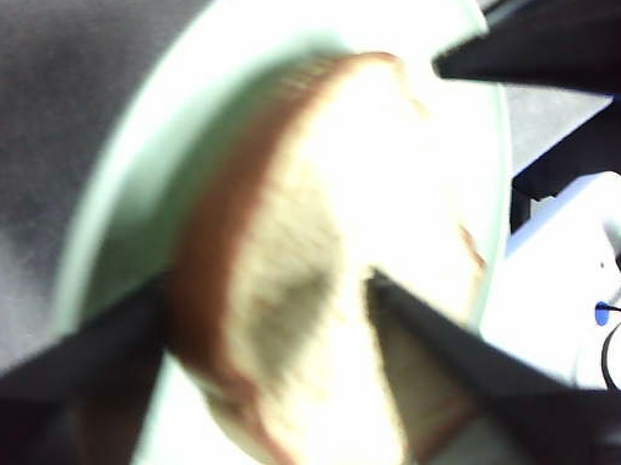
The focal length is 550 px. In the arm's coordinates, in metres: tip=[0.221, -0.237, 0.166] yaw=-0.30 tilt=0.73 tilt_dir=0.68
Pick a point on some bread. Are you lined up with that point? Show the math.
Bread: pixel (360, 159)
Going straight down, the gripper lands at: (270, 284)
Error right in the picture ≈ 0.015 m
Error up in the picture ≈ 0.028 m
Picture right, in the arm's axes = (cos(yaw), sin(yaw)) = (cos(-0.30), sin(-0.30)) = (0.955, -0.296)
Picture up, in the arm's axes = (-sin(yaw), cos(yaw)) = (0.296, 0.955)
Move = error right * picture right + error up * picture up = 0.015 * (0.955, -0.296) + 0.028 * (0.296, 0.955) = (0.023, 0.022) m
Target = tip + move = (0.221, -0.237) + (0.023, 0.022) = (0.244, -0.215) m
Length of the move = sqrt(0.023^2 + 0.022^2) = 0.032 m
Lined up (within 0.02 m)? 0.032 >= 0.02, so no
